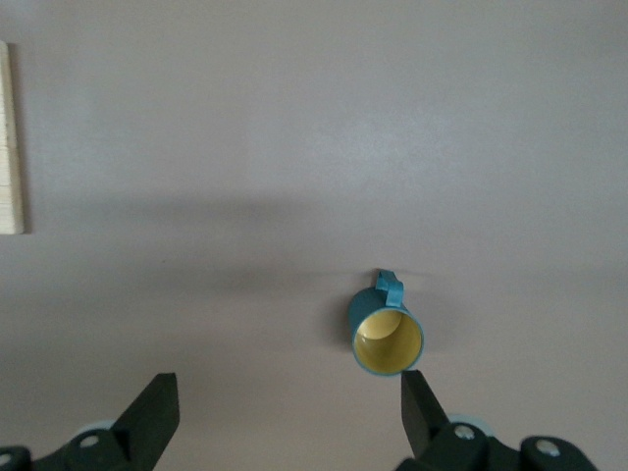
(1) how far in front of the tool tip is the handle, along the approach
Measure in cm.
Solution: About 26.4 centimetres.
(2) Should the TCP slide left or right to align with the cup?
Solution: Right.
(3) With 20 centimetres more along my pointing direction, would I still be short of the cup? Reply YES or NO.
Solution: YES.
(4) For alignment with the handle, would you move the gripper left or right?
Solution: Right.
